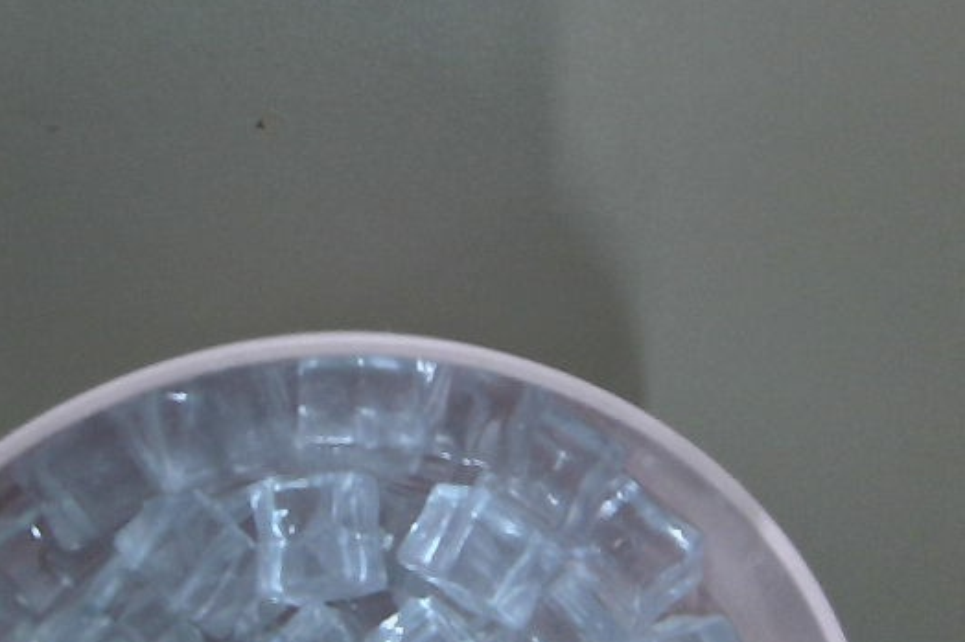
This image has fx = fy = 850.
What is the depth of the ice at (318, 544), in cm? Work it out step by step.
True span ≈ 2.5 cm
Opposite edges: (312, 476), (324, 600)
Span in pixels = √((324 − 312)² + (600 − 476)²) = 125 px
Distance from the camera = focal length × true span / span in pixels = 850 × 2.5 / 125 = 17.0 cm
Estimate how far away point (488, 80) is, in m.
0.223
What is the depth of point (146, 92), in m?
0.217
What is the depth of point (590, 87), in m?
0.225
